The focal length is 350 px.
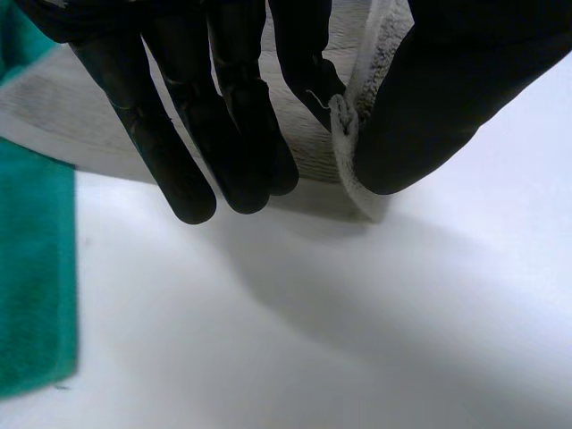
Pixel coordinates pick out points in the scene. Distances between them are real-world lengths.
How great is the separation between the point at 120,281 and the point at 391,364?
166mm

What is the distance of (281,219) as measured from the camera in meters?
0.217

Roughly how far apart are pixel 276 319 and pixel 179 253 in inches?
2.92

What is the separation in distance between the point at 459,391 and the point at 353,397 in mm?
52

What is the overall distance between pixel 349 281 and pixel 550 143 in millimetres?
145

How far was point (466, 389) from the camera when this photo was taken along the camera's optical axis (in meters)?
0.171

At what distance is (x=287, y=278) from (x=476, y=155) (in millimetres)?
136

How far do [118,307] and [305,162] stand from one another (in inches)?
5.73

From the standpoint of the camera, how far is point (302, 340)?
19.0 centimetres

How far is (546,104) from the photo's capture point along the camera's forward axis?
21.4 cm

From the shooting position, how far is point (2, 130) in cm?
27.2

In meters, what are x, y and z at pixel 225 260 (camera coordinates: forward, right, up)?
(0.213, -0.037, -0.026)

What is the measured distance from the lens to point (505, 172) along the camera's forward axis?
0.204 metres

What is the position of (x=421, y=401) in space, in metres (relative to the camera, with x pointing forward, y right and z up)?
(0.171, 0.066, -0.091)

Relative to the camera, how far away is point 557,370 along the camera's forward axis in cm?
16.8

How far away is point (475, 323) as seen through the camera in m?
0.180

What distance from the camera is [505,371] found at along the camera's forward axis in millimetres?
171

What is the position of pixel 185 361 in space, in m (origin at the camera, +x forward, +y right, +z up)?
(0.195, -0.057, -0.081)

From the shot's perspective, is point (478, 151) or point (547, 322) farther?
point (478, 151)

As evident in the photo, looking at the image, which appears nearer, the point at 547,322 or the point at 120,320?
the point at 547,322

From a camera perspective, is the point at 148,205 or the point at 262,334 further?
the point at 148,205
